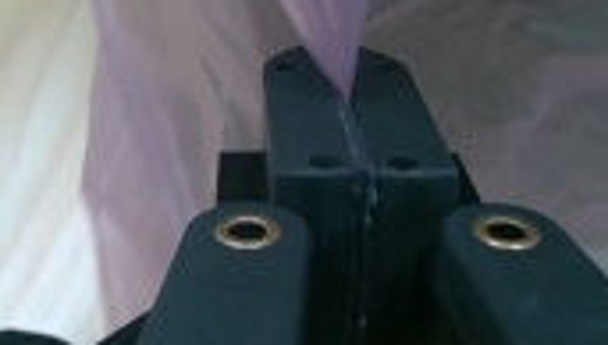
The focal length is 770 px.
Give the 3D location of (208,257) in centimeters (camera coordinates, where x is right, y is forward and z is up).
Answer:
(-0.9, 7.3, -0.8)

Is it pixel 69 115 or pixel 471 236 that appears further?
pixel 69 115

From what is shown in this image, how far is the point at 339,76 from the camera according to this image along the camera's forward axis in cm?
11.3

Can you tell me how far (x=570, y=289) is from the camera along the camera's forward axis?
69 millimetres

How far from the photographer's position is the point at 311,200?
0.09m

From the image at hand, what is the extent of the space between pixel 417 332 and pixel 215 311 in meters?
0.03

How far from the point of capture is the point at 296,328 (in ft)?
0.21

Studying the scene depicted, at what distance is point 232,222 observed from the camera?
7.8 centimetres

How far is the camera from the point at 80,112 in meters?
0.23

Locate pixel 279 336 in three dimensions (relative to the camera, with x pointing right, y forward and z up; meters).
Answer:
(-0.002, 0.063, -0.013)

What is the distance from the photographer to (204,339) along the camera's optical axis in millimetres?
63

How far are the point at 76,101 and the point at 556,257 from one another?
185 millimetres

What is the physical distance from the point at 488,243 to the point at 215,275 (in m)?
0.03

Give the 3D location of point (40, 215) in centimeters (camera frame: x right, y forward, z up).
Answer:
(-7.1, 20.7, -1.1)

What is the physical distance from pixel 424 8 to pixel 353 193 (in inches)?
2.41

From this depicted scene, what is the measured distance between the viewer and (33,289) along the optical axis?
0.19 metres

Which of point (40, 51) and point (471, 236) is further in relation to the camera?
point (40, 51)

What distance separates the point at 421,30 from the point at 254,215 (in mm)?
71

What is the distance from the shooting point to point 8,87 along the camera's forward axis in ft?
0.77
